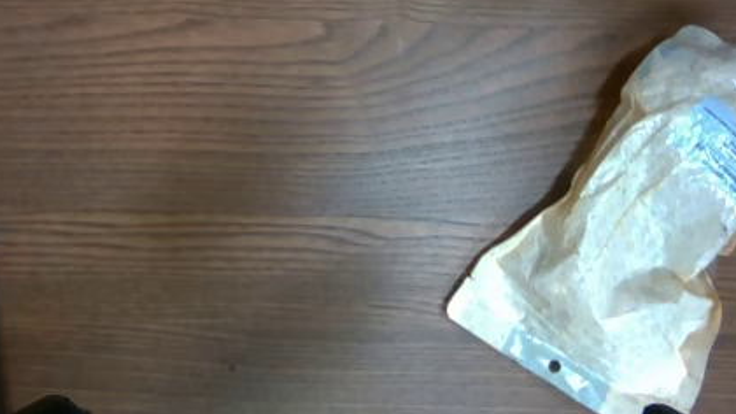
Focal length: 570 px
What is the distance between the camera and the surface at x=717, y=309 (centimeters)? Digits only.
34

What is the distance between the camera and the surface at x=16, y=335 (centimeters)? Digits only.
35

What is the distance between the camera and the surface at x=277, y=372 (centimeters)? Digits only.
36

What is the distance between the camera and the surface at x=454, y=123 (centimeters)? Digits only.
36

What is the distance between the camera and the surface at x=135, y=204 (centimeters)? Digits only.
36

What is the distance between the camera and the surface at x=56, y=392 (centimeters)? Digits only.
35

